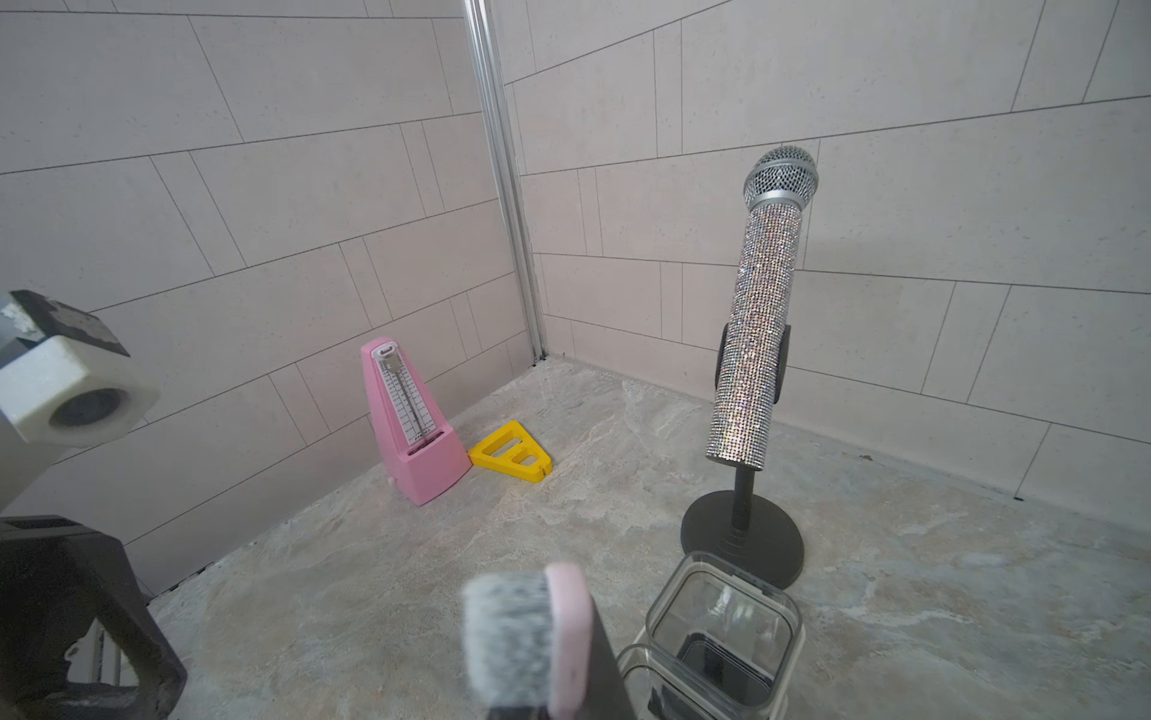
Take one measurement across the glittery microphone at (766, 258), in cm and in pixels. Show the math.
Real span ≈ 22.1 cm
Endpoints: (727, 464), (788, 145)
Apparent span = √((788 - 727)² + (464 - 145)²) = 325 px
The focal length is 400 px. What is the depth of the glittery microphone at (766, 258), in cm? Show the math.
Depth = focal length · real span / apparent span = 400 · 22.1 / 325 = 27.2 cm
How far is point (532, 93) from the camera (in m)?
0.615
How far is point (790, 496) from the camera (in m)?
0.461
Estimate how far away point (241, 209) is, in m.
0.522
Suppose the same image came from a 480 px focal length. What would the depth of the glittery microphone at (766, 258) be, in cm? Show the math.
Depth = focal length · real span / apparent span = 480 · 22.1 / 325 = 32.6 cm
